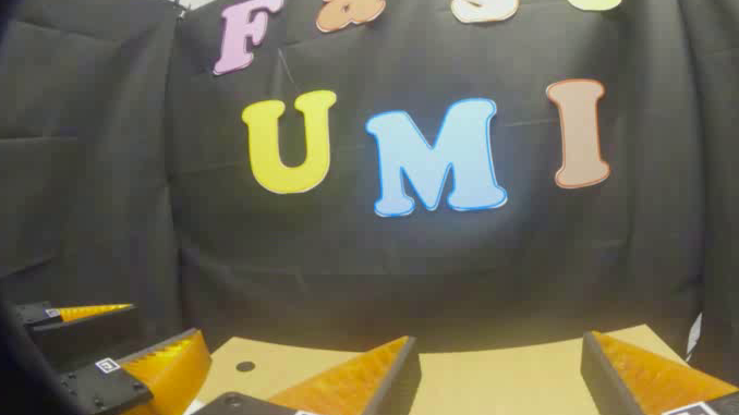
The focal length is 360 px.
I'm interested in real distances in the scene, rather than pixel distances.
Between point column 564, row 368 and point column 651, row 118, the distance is 68.2cm.
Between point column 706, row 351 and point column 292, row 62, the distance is 145.1cm.
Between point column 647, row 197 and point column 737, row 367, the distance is 60.3cm.
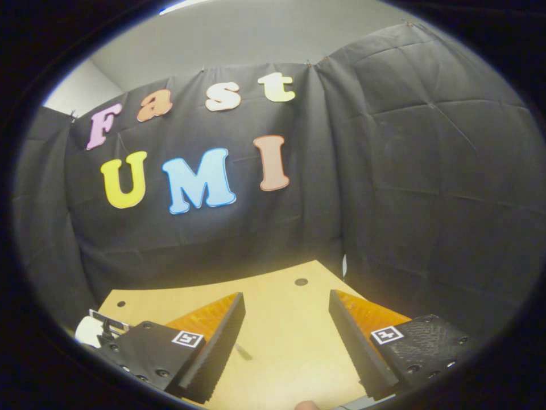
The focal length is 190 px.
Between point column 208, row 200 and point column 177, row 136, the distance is 37.1cm.
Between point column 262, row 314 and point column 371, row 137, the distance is 87.2cm.
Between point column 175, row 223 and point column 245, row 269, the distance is 42.0cm.
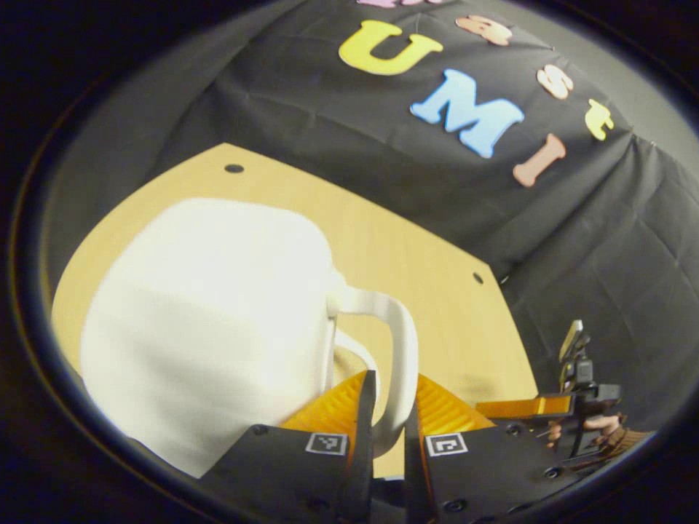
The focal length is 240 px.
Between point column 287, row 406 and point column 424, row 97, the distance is 103.3cm.
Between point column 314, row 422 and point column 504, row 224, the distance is 120.4cm.
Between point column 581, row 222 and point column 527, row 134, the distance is 57.5cm.
